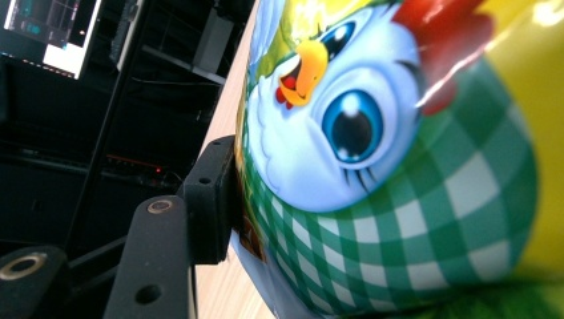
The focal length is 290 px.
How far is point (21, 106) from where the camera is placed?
149.9cm

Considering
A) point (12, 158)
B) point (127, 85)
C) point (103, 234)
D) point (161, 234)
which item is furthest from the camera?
point (12, 158)

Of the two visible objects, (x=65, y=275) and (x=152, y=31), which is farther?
(x=152, y=31)

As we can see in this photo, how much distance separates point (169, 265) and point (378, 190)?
0.148 feet

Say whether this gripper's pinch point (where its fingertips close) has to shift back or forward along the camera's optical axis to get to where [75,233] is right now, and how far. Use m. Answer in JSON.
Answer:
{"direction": "forward", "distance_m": 1.033}

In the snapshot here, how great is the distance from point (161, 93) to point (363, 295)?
1.978 m

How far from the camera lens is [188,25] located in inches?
73.54

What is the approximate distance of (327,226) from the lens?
65mm

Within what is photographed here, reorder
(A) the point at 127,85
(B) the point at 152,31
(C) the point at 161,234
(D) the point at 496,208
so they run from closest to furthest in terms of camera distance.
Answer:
(D) the point at 496,208 < (C) the point at 161,234 < (A) the point at 127,85 < (B) the point at 152,31

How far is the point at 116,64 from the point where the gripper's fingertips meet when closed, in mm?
1570

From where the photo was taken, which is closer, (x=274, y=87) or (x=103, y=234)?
(x=274, y=87)

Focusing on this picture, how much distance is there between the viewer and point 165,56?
1.522 metres

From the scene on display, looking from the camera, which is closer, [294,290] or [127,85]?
[294,290]

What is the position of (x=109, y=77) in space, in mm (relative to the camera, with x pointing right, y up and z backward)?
(-1026, 491, -1711)

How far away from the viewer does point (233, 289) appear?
34.3 cm

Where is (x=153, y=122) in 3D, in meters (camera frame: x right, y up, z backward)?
(-0.756, 0.219, -1.699)

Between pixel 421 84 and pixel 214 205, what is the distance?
6.2 centimetres

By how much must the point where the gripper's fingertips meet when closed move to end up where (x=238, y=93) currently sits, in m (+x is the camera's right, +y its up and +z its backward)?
(-0.079, 0.109, -0.355)

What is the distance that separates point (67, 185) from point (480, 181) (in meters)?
1.630

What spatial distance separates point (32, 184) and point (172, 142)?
74.6cm

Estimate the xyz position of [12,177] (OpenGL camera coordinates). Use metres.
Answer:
(-1.139, -0.074, -1.213)

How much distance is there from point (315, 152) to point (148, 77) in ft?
6.342

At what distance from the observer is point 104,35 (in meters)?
1.542

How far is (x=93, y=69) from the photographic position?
1.669 meters

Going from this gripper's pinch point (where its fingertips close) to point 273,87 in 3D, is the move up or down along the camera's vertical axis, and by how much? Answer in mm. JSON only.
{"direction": "up", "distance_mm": 20}

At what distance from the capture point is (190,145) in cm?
188.6

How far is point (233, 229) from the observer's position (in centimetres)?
9.9
